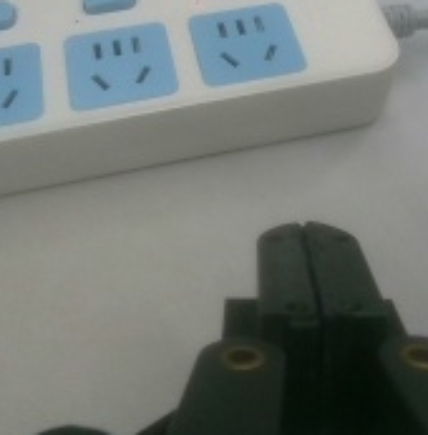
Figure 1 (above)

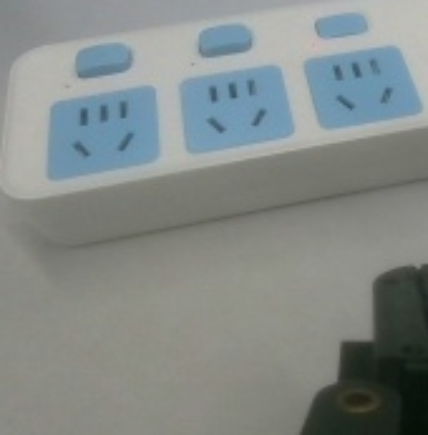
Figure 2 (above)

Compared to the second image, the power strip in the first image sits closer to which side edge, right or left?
Left
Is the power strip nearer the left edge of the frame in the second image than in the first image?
No
